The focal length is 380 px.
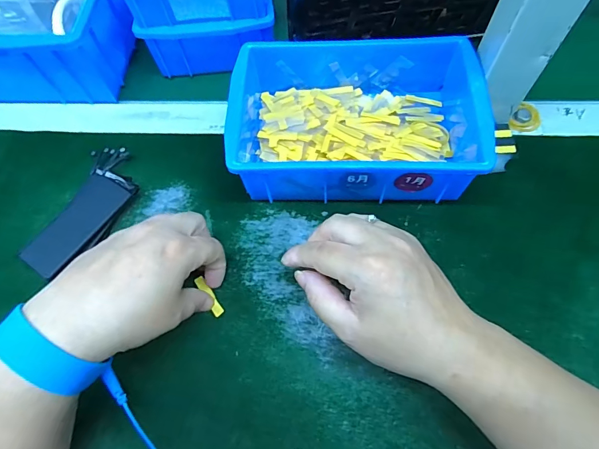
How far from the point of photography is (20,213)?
1.124ft

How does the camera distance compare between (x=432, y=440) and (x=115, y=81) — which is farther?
(x=115, y=81)

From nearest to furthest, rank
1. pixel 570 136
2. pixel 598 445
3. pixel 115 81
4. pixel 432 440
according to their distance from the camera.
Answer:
1. pixel 598 445
2. pixel 432 440
3. pixel 570 136
4. pixel 115 81

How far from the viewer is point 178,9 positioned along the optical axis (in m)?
0.345

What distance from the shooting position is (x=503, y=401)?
0.197m

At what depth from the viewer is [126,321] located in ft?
0.697

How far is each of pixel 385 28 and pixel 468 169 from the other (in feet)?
0.633

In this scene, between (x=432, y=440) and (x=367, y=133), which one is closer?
(x=432, y=440)

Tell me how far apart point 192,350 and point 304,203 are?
0.488ft

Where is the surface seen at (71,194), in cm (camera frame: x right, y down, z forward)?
(-20.7, -2.7, 35.0)

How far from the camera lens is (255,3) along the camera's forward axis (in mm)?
343

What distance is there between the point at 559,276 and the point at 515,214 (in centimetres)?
6.1

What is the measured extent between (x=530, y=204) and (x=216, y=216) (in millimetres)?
275

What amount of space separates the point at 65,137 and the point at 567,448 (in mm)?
449

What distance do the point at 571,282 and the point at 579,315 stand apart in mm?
25

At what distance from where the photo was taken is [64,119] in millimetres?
390

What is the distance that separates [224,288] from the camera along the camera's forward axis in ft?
1.003

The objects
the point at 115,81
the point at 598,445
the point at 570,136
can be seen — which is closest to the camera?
the point at 598,445

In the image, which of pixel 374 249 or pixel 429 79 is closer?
pixel 374 249

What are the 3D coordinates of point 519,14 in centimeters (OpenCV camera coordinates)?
(14.7, -14.0, 25.1)

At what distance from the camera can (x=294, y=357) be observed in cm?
27.9

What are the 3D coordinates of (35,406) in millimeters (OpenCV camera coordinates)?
(-130, 90, 192)

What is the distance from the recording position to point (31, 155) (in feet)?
1.221
